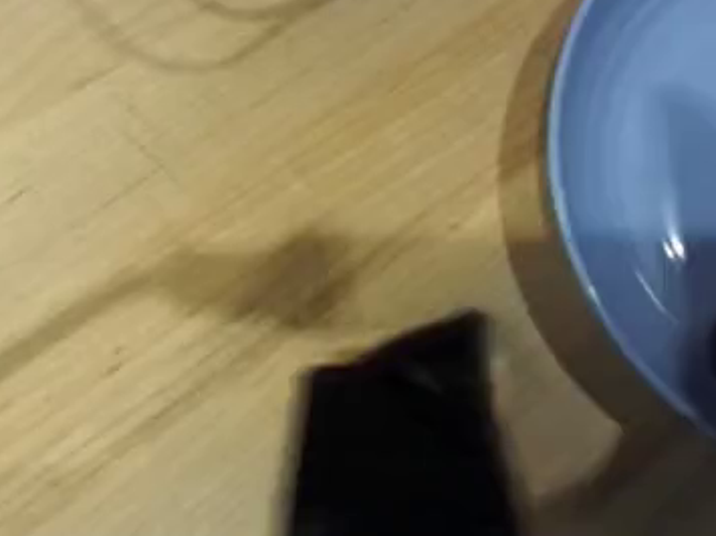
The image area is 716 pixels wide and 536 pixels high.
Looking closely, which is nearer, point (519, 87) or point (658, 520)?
point (658, 520)

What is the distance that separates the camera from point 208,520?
200 millimetres

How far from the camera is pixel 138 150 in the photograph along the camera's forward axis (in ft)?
0.71

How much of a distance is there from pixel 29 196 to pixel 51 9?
5.5cm

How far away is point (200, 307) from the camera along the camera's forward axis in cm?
21.0

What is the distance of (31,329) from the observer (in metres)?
0.21

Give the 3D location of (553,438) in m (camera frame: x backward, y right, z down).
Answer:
(-0.204, 0.056, 0.049)

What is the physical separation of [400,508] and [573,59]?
0.457 feet

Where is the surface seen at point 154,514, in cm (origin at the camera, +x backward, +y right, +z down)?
(-20.0, -5.4, 6.6)

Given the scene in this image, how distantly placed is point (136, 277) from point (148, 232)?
0.042ft

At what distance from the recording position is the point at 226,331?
0.21 meters

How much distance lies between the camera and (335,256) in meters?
0.21

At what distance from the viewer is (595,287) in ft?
0.64

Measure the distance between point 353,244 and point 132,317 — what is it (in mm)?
64

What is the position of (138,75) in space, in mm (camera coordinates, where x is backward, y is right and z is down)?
(-221, -62, -55)

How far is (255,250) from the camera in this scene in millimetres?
212

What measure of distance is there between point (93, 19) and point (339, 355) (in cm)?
12.0

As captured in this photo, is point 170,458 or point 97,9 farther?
point 97,9

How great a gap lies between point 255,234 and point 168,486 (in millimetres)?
72

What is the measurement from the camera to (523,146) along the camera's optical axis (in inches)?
8.59

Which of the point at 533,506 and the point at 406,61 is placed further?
the point at 406,61
